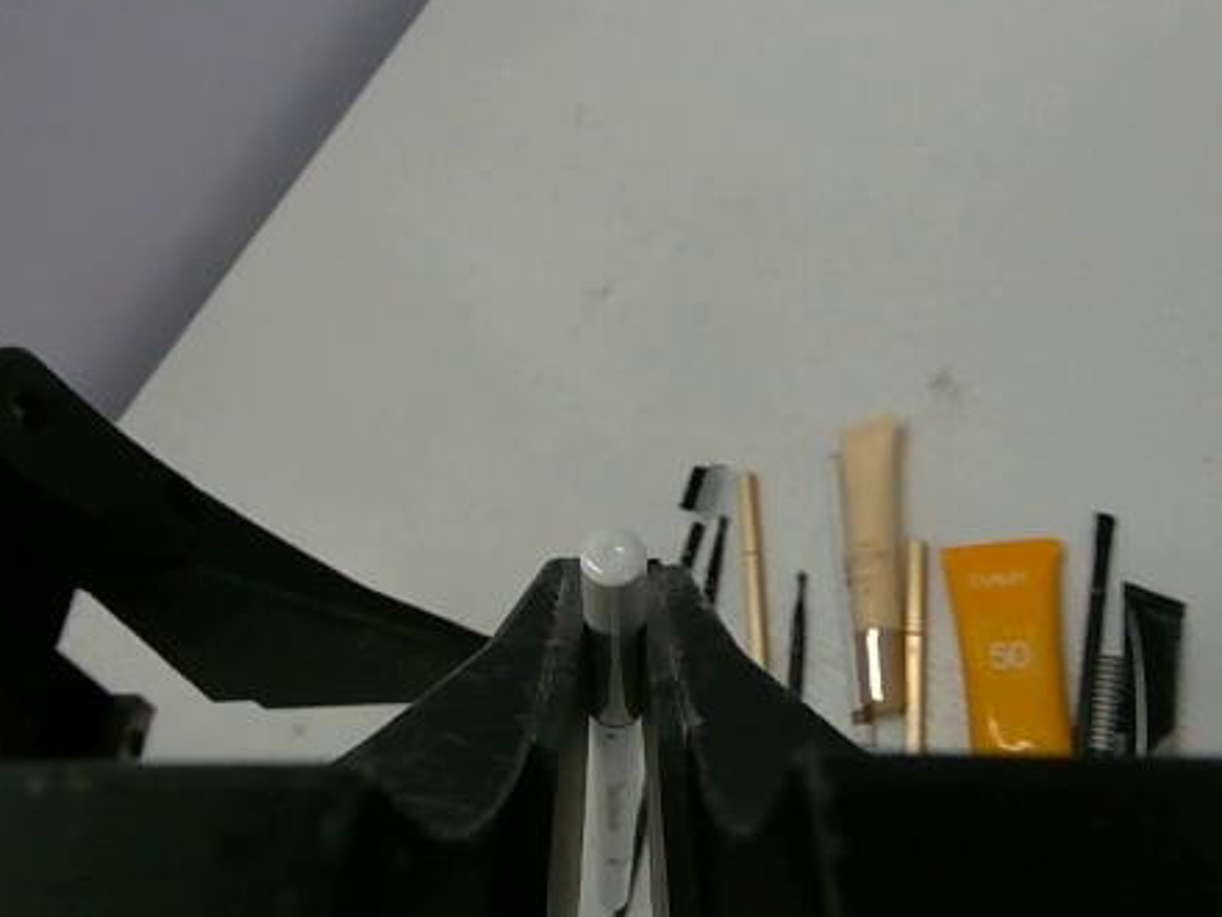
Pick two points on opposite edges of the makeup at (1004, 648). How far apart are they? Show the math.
True size ≈ 3.4 cm
Opposite edges: (961, 651), (1058, 645)
Size in the image = √((1058 − 961)² + (651 − 645)²) = 97 px
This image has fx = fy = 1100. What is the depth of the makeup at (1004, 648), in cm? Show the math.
Depth = focal length × true size / size in the image = 1100 × 3.4 / 97 = 38.6 cm
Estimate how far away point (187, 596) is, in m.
0.212
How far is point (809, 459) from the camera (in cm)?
49.0
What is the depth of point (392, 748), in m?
0.083
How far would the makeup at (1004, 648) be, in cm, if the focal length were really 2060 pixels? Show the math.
Depth = focal length × true size / size in the image = 2060 × 3.4 / 97 = 72.2 cm
